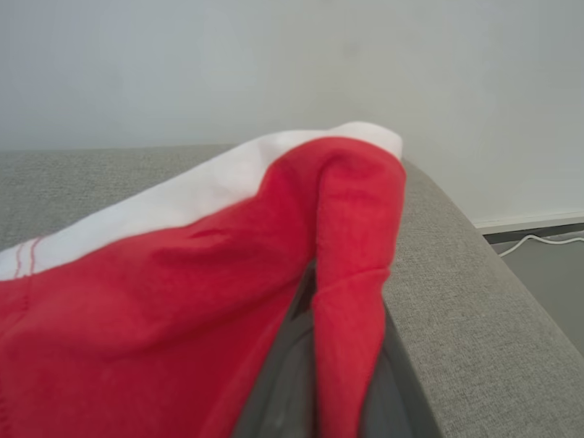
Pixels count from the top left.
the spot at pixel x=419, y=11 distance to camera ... 39.2 cm.
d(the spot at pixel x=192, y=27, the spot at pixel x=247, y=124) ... 11.7 cm.
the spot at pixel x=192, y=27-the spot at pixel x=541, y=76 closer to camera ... The spot at pixel x=192, y=27.
